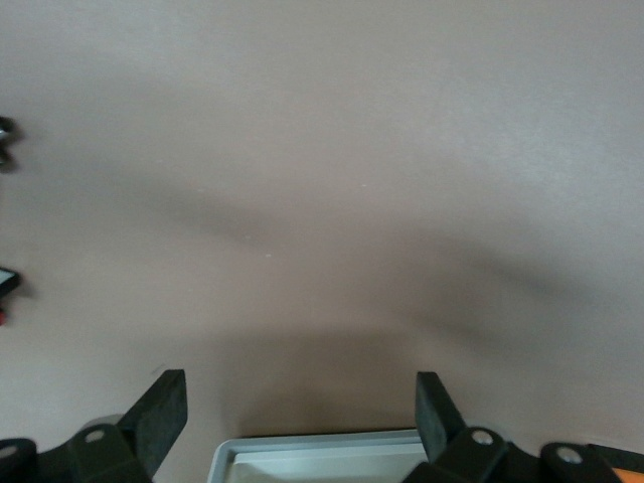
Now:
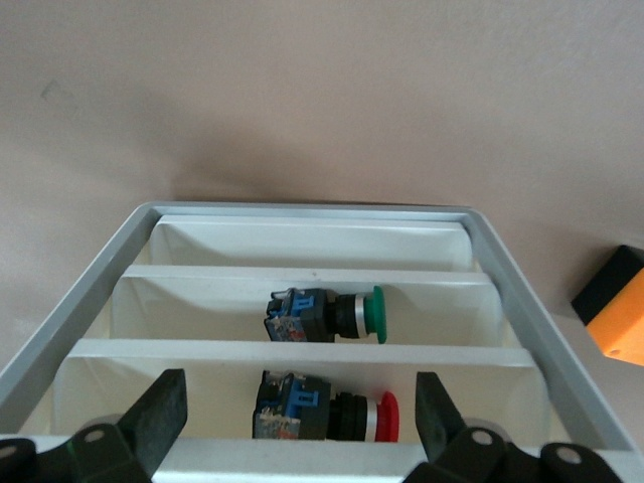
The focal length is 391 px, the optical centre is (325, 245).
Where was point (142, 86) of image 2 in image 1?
[228, 364]
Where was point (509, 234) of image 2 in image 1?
hidden
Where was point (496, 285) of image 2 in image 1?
out of view
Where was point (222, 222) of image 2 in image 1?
[284, 458]
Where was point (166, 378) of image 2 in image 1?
on the gripper
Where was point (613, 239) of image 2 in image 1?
[582, 440]
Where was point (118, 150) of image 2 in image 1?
[203, 404]
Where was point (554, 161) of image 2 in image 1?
[524, 391]
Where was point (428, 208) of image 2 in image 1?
hidden
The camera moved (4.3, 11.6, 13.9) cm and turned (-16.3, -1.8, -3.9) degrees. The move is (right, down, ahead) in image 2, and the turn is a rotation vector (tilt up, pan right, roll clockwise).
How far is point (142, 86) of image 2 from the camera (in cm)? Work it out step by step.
In image 1: (228, 364)
Lens distortion: small
With the camera's turn undone = (228, 364) rotated by (16.3, 1.8, 3.9) degrees = (241, 243)
Parallax in y = 243 − 86 = 157 px
Pixels from centre = 243 − 245 = -2 px
Depth = (focal length × move down − pixels from centre × move ahead) / parallax = (391 × 11.6 − (-2) × 13.9) / 157 = (4535.6 − (-27.8)) / 157 = 4563.4 / 157 = 29.1 cm
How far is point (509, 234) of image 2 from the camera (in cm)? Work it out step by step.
In image 1: hidden, so can't triangulate
Depth ≈ 34.0 cm
